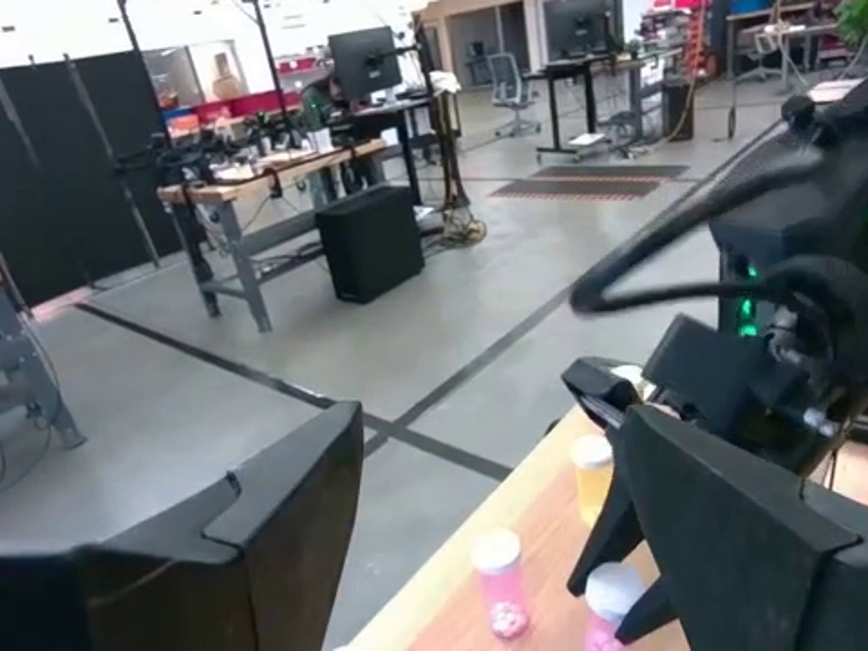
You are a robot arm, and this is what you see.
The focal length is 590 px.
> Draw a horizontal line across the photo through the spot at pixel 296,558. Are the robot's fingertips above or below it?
Above.
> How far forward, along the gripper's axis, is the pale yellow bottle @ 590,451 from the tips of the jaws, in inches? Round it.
Approximately 9 inches.
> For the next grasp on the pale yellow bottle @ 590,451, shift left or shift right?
Right.
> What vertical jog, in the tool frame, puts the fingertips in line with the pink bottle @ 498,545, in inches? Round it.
6 inches down.
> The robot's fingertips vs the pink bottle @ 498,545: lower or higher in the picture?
Higher.
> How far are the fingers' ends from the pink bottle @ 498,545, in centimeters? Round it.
Approximately 23 centimeters.
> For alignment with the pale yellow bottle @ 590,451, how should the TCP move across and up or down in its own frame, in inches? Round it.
3 inches to the right; 6 inches down.
